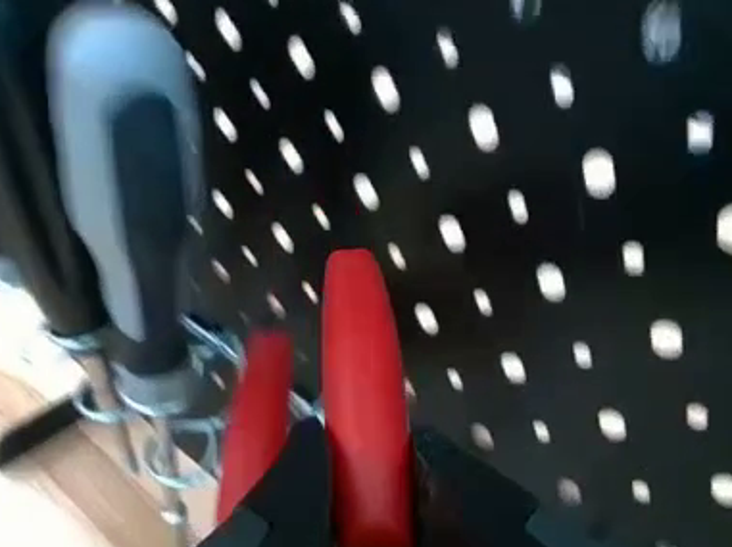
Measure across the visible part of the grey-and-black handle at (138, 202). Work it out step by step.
Physical span ≈ 3.2 cm
Edge pixels: (68, 212), (203, 194)
Apparent span = √((203 − 68)² + (212 − 194)²) = 136 px
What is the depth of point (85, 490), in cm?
29.6
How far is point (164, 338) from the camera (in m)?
0.169
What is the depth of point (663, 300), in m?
0.121
